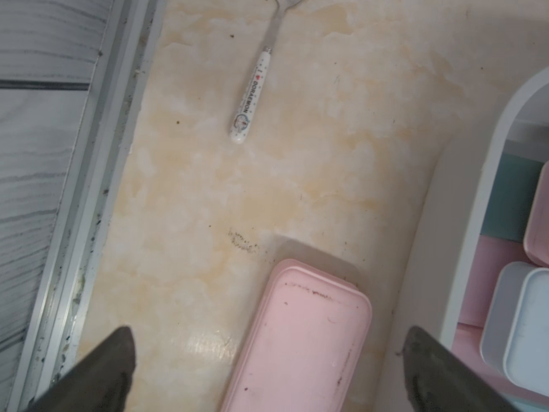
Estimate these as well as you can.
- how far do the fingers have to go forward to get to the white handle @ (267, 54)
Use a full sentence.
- The axial distance from the jaws to the white handle @ (267, 54) is 211 mm.
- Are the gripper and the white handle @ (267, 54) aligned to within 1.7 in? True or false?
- false
